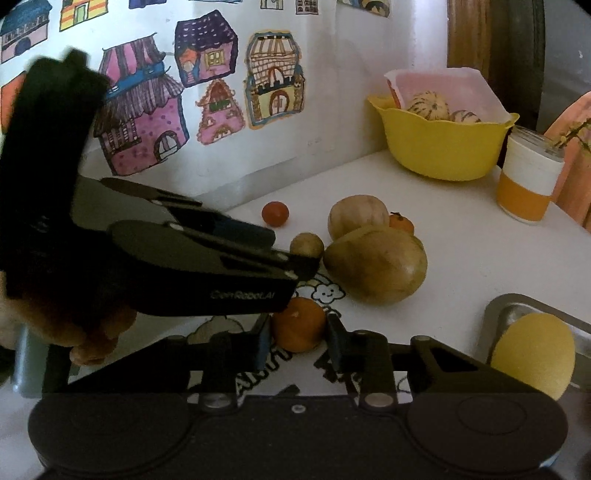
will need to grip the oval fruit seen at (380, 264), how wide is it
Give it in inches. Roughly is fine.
2

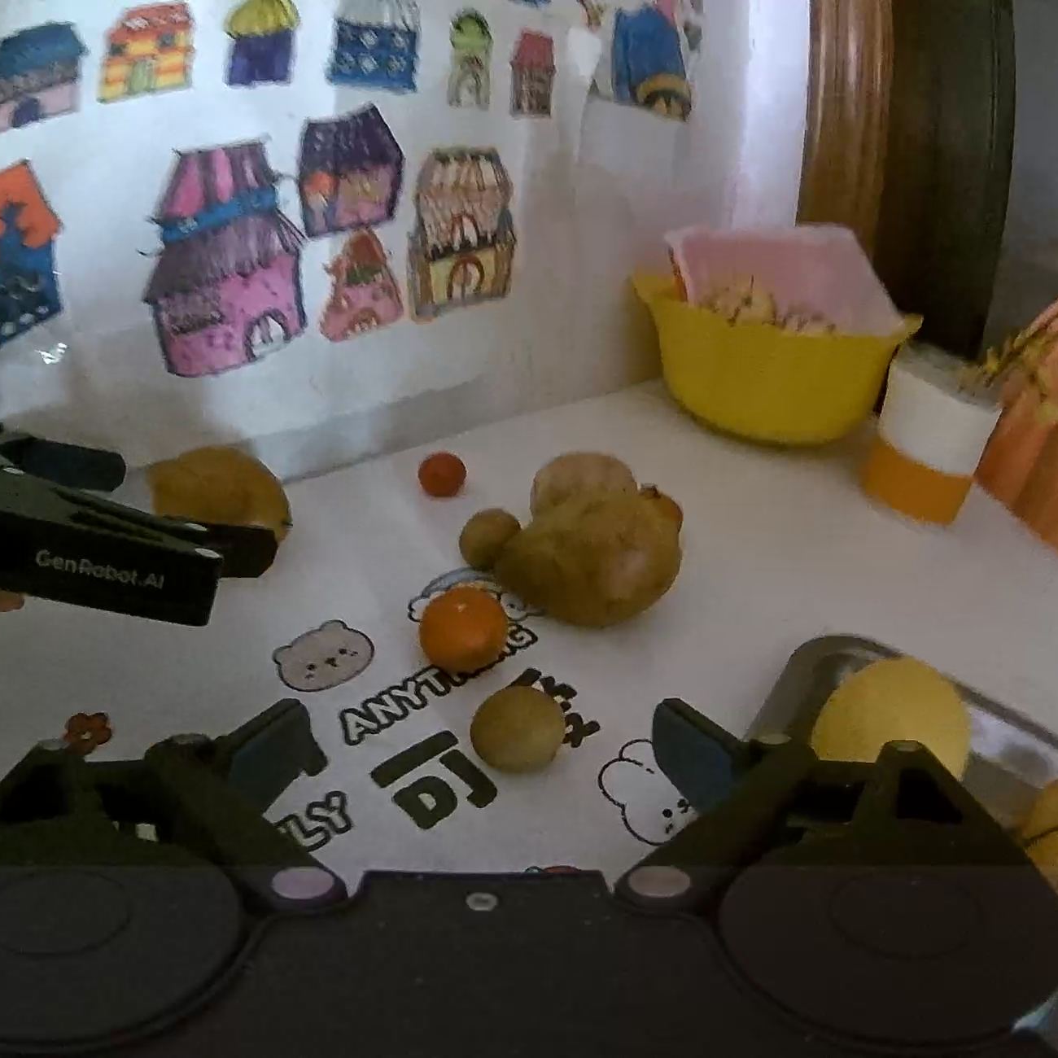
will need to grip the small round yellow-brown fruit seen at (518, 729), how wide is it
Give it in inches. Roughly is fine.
1

